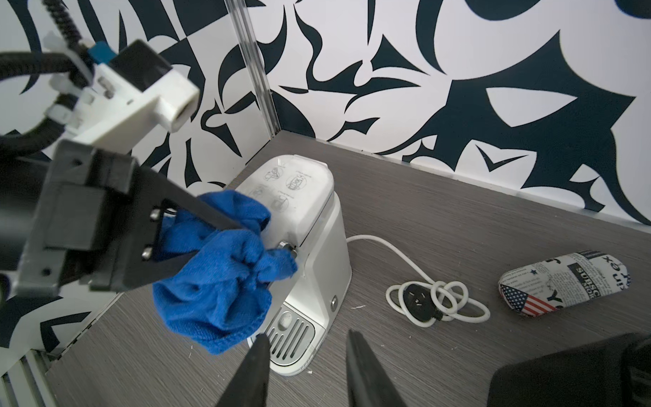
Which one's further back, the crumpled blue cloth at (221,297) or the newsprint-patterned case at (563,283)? The newsprint-patterned case is more distant.
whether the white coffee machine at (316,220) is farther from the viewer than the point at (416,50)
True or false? False.
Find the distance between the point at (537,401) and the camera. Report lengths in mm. Close to 238 mm.
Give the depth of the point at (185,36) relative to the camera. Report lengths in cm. 48.7 cm.
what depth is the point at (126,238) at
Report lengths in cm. 12.3 cm or so.
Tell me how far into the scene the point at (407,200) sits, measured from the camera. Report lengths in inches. 20.4 in, roughly.
